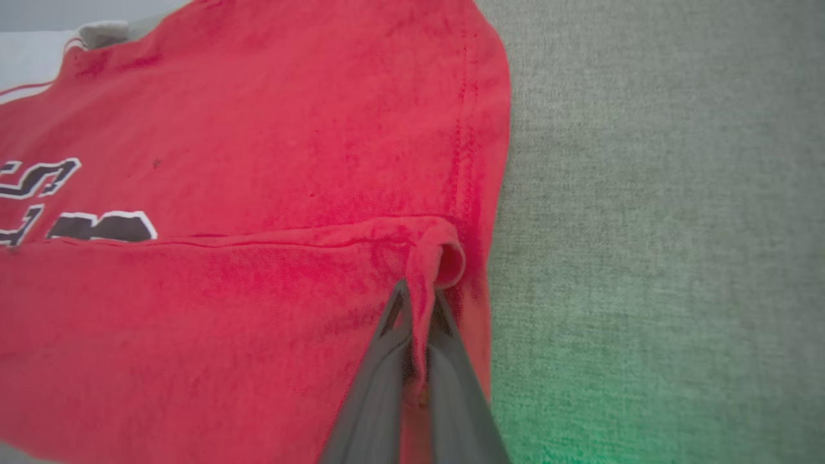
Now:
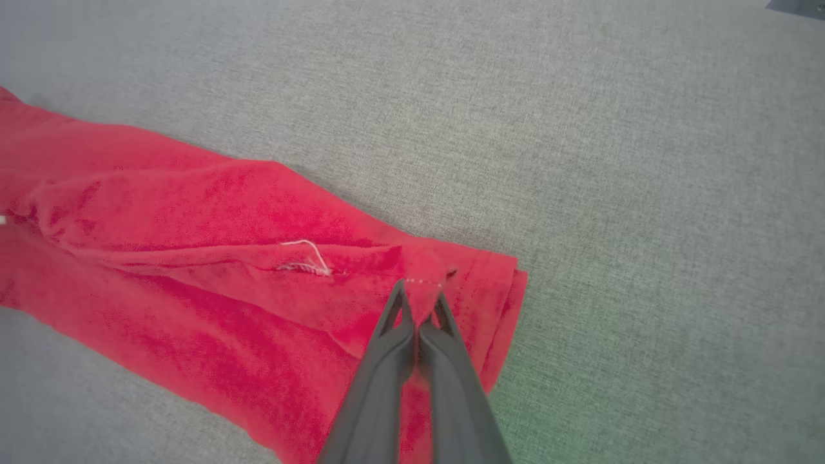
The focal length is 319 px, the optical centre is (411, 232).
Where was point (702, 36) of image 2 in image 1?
out of view
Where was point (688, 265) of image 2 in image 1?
[764, 245]
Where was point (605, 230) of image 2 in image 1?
[624, 223]
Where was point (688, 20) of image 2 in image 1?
out of view
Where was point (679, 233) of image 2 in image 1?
[734, 200]
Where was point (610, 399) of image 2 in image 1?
out of view
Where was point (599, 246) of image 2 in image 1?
[623, 249]
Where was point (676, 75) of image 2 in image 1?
out of view
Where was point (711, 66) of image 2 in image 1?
out of view
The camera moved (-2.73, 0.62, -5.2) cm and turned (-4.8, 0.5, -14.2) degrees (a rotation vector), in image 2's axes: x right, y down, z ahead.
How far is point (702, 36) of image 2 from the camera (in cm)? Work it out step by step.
In image 1: out of view, so can't triangulate
Depth ~ 18.6 cm
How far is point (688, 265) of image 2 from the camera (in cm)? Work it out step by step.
In image 1: (764, 245)
Lens distortion: too large to triangulate
Depth ~ 14.3 cm
